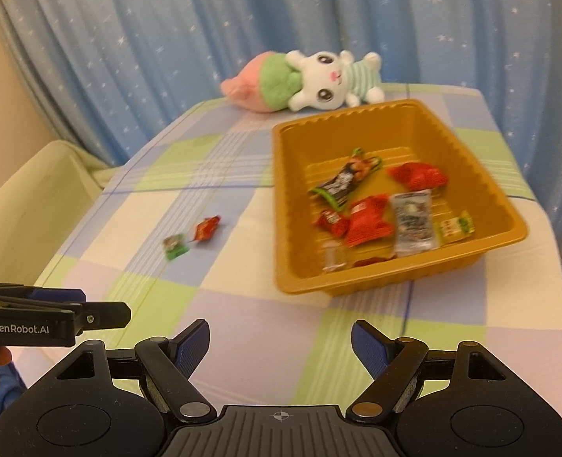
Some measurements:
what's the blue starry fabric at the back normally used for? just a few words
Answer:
covering a window
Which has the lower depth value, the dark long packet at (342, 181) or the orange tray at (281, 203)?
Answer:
The orange tray.
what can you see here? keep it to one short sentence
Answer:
an orange bin with small wrapped packets in it, a couple more packets on a checked tabletop, a plush toy, a blue curtain, a pale green seat and black robot parts.
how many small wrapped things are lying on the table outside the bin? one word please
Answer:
two
